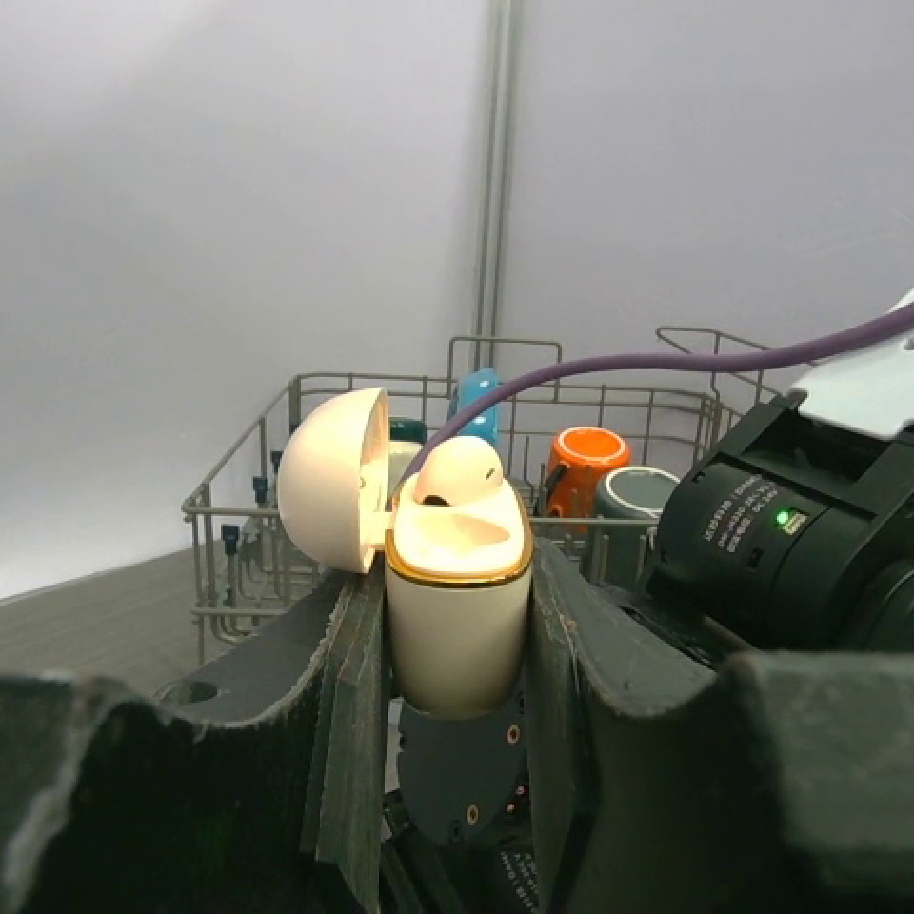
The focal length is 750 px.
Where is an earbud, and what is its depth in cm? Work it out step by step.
Pixel: (461, 471)
Endpoints: (419, 471), (503, 471)
Span in pixels = 503 - 419 = 84 px
True span: about 1.4 cm
Distance from the camera = focal length * true span / span in pixels = 750 * 1.4 / 84 = 12.5 cm
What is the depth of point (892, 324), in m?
0.24
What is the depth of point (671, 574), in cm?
24.2
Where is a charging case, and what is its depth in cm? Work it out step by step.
Pixel: (457, 560)
Endpoints: (323, 403), (517, 674)
Span in pixels = sqrt((517 - 323)^2 + (674 - 403)^2) = 333 px
True span: about 5.1 cm
Distance from the camera = focal length * true span / span in pixels = 750 * 5.1 / 333 = 11.5 cm
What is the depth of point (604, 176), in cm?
90.6
